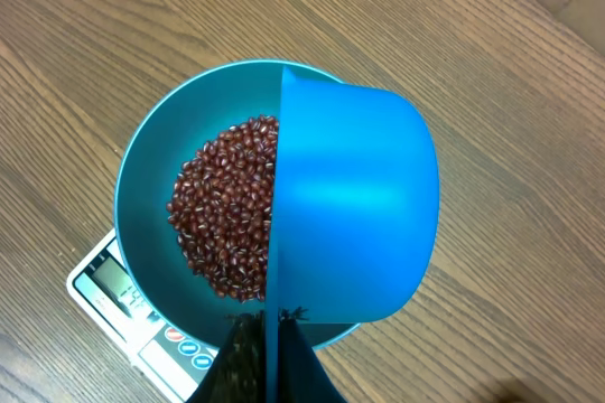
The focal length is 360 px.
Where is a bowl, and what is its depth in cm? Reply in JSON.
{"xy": [149, 191], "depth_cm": 22.4}
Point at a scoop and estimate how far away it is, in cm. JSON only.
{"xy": [356, 202], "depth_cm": 10.2}
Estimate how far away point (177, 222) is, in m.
0.25
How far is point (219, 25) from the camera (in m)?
0.32
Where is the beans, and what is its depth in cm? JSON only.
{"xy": [226, 213], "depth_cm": 24.3}
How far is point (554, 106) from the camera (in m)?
0.33
